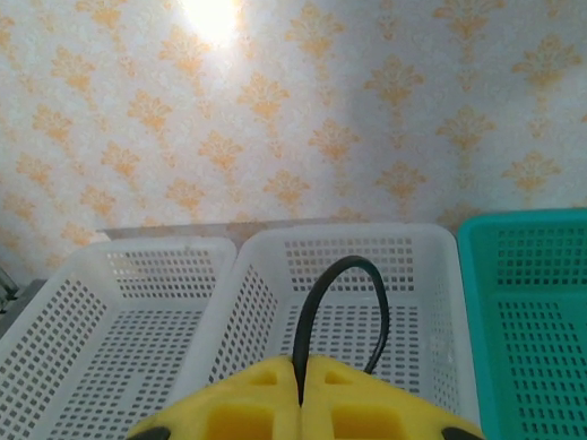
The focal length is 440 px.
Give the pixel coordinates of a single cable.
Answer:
(345, 261)

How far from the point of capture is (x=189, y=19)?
444mm

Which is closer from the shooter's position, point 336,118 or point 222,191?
point 336,118

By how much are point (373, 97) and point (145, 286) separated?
0.434 metres

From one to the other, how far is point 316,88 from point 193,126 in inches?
6.17

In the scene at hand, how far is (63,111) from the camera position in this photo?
0.548 meters

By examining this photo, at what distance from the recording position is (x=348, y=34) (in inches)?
16.70

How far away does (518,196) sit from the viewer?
507mm

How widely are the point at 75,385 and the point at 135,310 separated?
0.414 feet

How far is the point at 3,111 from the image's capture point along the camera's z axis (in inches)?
22.25

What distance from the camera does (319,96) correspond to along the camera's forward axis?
473 mm

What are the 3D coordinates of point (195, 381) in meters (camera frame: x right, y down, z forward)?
(-0.096, 0.158, 0.436)

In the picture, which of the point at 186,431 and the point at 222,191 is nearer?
the point at 186,431

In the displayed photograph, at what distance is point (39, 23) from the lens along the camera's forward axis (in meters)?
0.477

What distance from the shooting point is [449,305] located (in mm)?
444

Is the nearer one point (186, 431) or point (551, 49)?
point (186, 431)

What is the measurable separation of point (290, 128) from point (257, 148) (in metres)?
0.051

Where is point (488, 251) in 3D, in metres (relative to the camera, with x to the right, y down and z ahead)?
(0.234, 0.038, 0.524)
